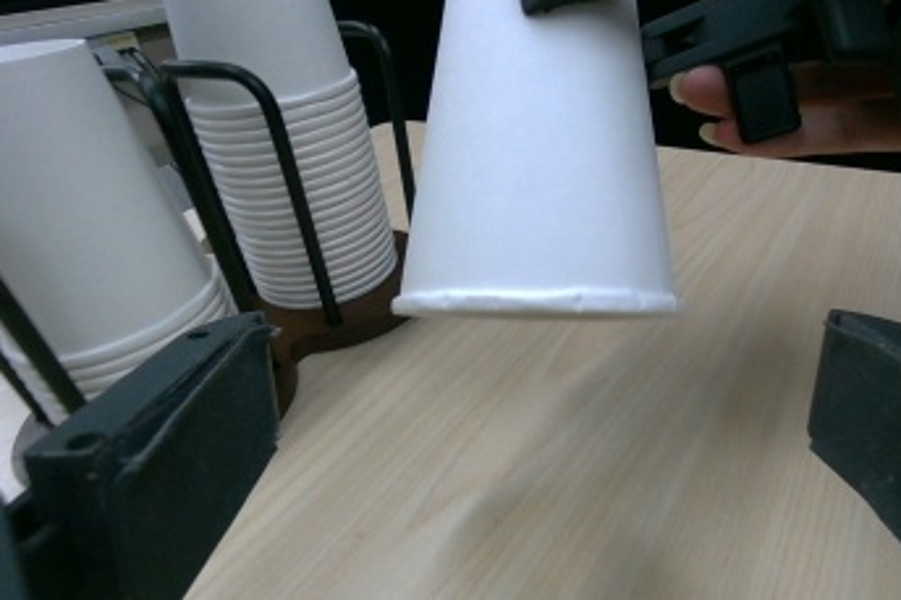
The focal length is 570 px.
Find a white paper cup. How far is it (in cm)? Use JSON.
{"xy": [538, 234], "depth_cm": 12.4}
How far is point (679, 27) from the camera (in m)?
0.185
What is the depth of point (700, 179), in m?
0.392
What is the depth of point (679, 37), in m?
0.187
